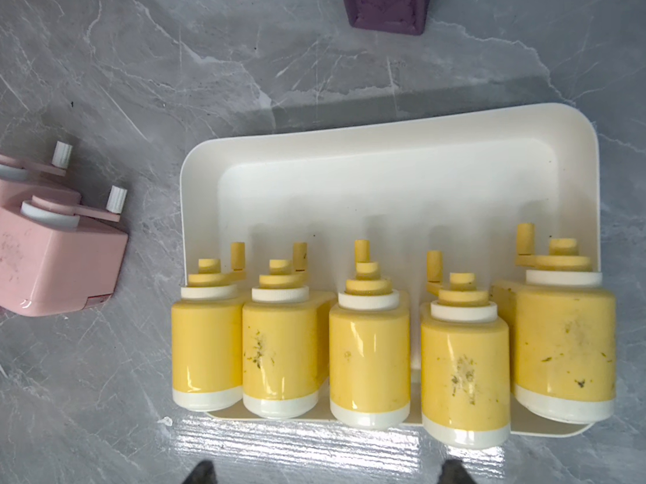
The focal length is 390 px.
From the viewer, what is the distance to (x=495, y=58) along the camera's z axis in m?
0.279

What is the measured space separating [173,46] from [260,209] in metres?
0.150

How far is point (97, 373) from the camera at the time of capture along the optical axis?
1.142 ft

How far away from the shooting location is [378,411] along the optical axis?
207 millimetres

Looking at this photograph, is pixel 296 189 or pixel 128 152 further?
pixel 128 152

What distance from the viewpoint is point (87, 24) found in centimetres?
35.5

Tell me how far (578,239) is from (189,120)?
30.0 centimetres

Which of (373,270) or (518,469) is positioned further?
(518,469)

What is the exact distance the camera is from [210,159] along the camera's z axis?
0.976ft

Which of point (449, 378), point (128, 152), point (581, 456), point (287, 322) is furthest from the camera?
point (128, 152)

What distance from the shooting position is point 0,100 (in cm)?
37.5

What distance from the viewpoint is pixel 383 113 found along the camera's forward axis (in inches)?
11.67

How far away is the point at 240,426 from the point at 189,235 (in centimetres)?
15.1

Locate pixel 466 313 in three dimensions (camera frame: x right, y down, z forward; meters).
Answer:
(0.075, 0.035, 0.204)

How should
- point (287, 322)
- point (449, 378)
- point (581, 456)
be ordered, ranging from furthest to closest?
point (581, 456), point (287, 322), point (449, 378)

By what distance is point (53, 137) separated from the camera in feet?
1.186

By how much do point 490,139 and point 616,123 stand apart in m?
0.080

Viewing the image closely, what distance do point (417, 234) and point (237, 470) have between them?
0.231m

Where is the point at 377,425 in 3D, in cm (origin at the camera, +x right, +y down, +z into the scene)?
(2.9, 9.3, 20.8)

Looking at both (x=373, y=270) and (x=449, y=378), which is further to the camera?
(x=373, y=270)

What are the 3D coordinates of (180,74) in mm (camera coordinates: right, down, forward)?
(-119, -129, 334)

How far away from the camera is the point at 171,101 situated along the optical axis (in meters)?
0.336

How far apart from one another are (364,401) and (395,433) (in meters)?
0.104
